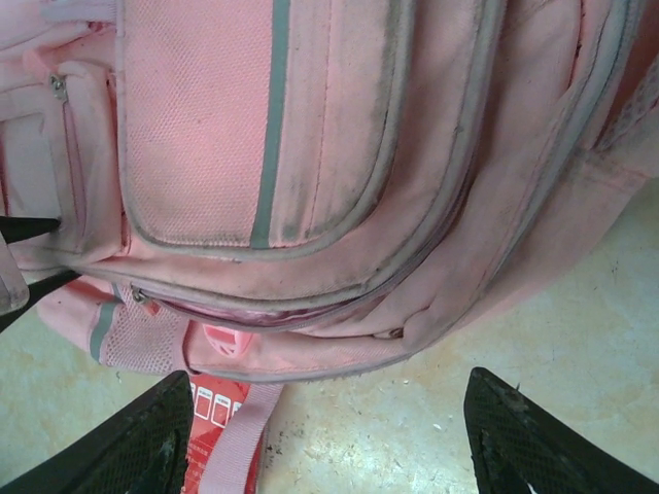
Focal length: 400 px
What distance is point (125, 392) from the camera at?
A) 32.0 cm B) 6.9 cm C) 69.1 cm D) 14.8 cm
A
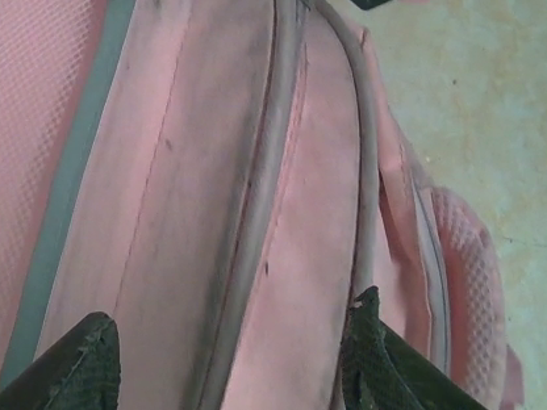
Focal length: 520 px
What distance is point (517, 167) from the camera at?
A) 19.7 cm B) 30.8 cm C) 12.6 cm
B
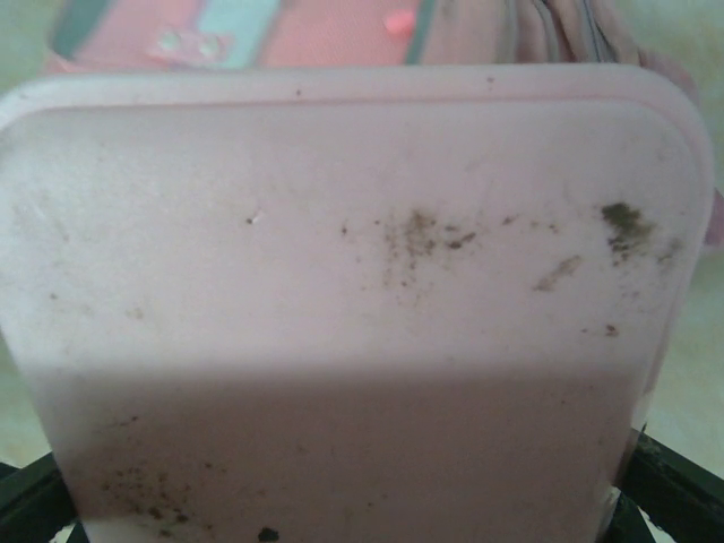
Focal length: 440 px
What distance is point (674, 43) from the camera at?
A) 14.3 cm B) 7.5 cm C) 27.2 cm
C
